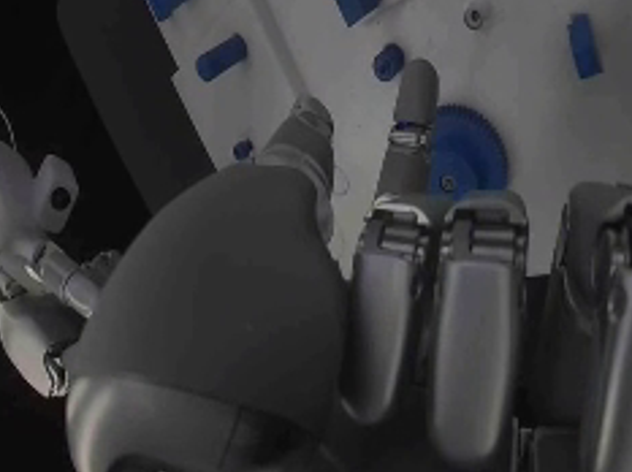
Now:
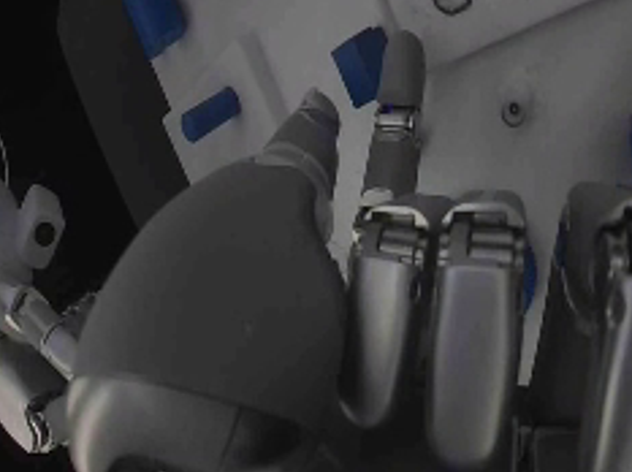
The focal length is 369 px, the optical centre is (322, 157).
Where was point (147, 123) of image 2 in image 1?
[155, 86]
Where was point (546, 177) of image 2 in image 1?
[508, 74]
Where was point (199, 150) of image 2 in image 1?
[209, 93]
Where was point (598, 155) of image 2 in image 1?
[547, 50]
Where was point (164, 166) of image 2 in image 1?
[170, 127]
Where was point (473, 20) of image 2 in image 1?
out of view
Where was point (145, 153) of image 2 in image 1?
[151, 118]
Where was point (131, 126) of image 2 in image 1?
[137, 94]
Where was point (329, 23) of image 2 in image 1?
out of view
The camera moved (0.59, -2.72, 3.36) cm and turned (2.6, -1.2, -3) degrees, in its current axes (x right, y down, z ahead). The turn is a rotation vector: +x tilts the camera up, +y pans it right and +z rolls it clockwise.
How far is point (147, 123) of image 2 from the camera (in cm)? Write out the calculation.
Match in image 1: (155, 86)
Lens distortion: too large to triangulate
Depth: about 38.8 cm
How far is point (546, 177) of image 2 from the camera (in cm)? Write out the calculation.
Match in image 1: (508, 74)
Lens distortion: too large to triangulate
Depth: about 13.5 cm
